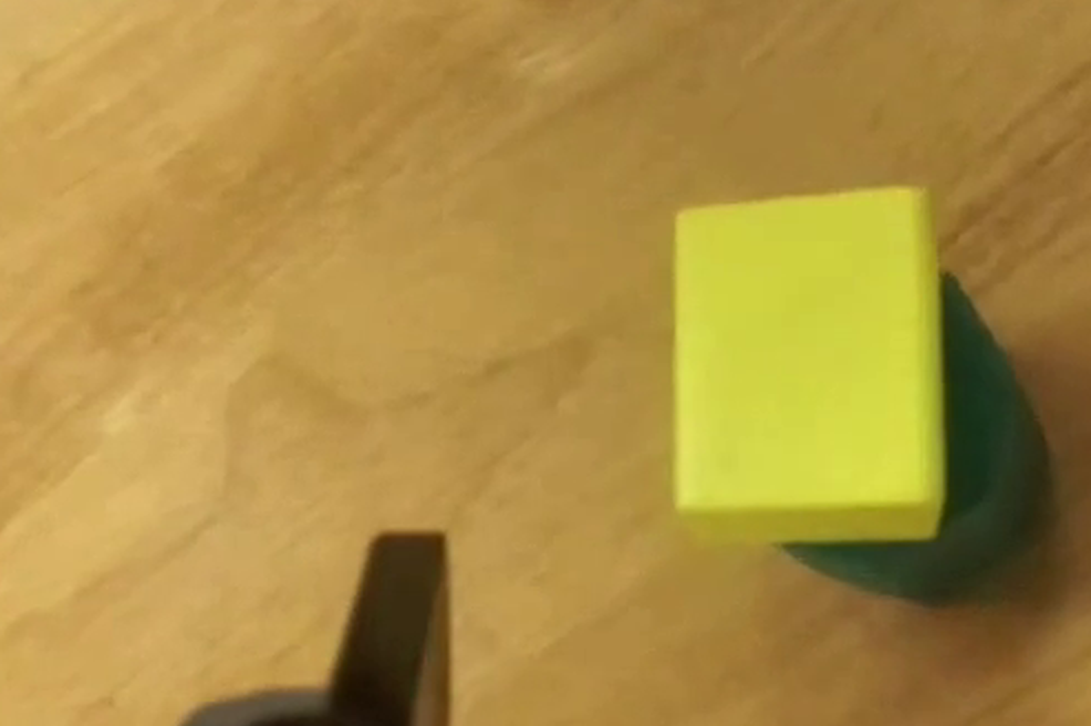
Q1. Determine whether the yellow cube is narrower than 4 centimetres. (yes/no)
A1. yes

Q2. i need the depth for the yellow cube
Give it in centimeters. Reply in plain English.
A2. 17.2 centimetres, roughly.

